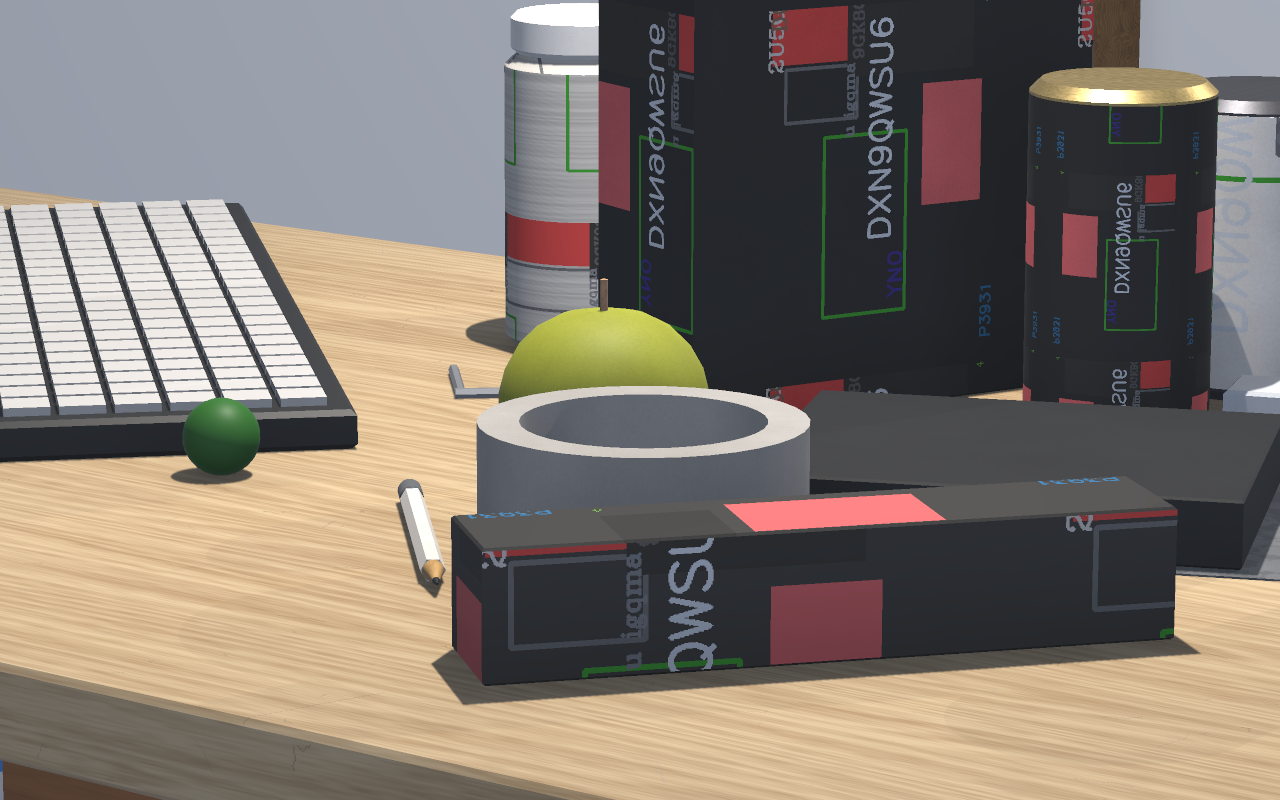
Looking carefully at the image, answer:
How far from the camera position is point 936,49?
5.139 feet

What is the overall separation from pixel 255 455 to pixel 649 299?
0.154 metres

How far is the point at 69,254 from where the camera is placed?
1.788 meters

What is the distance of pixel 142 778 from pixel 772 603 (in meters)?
0.183

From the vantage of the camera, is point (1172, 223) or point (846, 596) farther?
point (1172, 223)

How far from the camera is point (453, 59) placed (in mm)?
4450

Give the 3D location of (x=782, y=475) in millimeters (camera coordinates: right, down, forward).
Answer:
(43, 23, 1311)

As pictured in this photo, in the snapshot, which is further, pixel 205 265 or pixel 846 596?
pixel 205 265

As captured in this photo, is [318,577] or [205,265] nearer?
[318,577]

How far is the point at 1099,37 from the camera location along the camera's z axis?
4177 millimetres

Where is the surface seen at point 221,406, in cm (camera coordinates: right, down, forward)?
(-14.0, 0.2, 146.8)

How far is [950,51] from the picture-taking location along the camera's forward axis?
1.570m

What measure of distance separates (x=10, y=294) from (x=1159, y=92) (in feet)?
1.540

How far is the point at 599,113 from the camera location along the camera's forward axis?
5.159 ft

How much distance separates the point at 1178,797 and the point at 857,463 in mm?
290

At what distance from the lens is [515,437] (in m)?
1.314

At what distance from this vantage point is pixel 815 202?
1.551 metres
